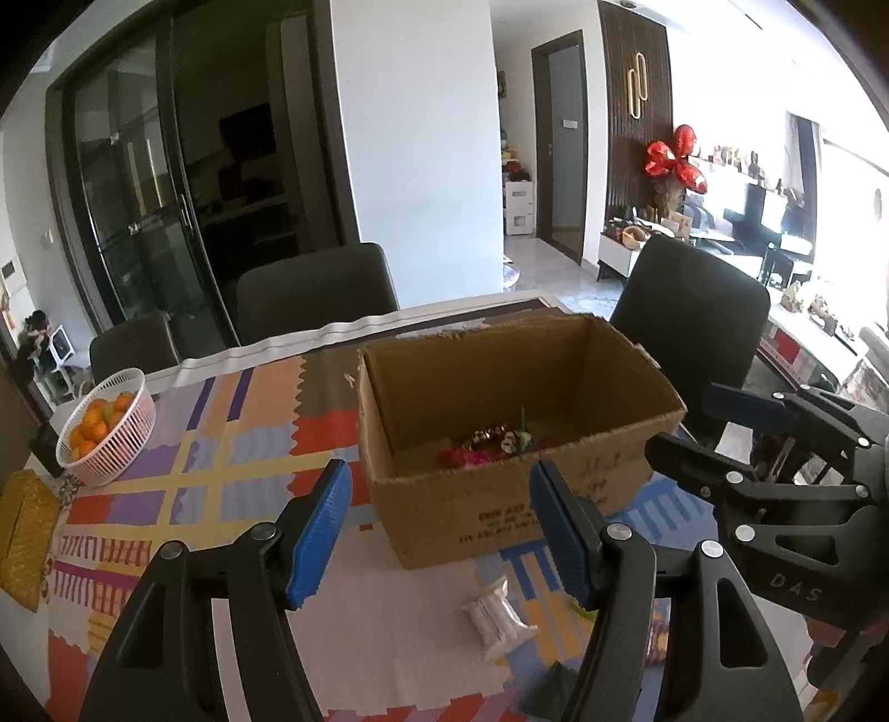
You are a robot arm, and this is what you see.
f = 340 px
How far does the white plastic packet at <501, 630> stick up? Around 2.8 cm
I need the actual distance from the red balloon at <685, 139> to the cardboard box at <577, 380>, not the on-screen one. Around 275.9 cm
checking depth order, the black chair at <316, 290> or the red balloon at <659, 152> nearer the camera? The black chair
